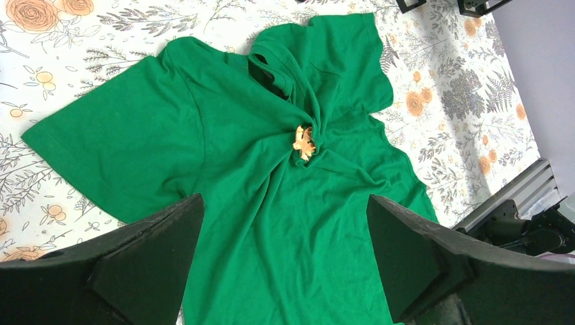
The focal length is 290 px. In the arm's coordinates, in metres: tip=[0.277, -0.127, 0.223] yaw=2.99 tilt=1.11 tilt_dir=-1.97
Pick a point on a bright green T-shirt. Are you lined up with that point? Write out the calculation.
Bright green T-shirt: at (258, 223)
Going straight down, the gripper lands at: (205, 210)
Error right in the image: about 0.061 m
Error up in the image: about -0.014 m
Image right, in the arm's axes = (cos(yaw), sin(yaw)) = (cos(2.99), sin(2.99)) = (-0.989, 0.151)
Image up, in the arm's axes = (-sin(yaw), cos(yaw)) = (-0.151, -0.989)
Move = error right * image right + error up * image up = 0.061 * (-0.989, 0.151) + (-0.014) * (-0.151, -0.989) = (-0.058, 0.023) m
New position = tip + move = (0.277, -0.127) + (-0.058, 0.023) = (0.219, -0.104) m
Length of the move = sqrt((-0.058)^2 + 0.023^2) = 0.062 m
Lined up (within 0.02 m)? 0.062 >= 0.02, so no
